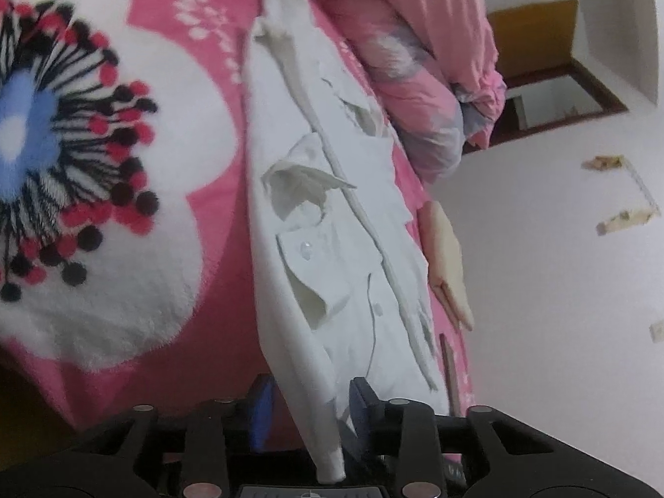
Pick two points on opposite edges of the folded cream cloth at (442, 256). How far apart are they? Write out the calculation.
Real size ≈ 30.5 cm
Opposite edges: (432, 201), (457, 328)
Apparent size = √((457 − 432)² + (328 − 201)²) = 129 px
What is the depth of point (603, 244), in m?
1.419
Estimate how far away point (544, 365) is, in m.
1.384
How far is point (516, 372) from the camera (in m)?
1.443
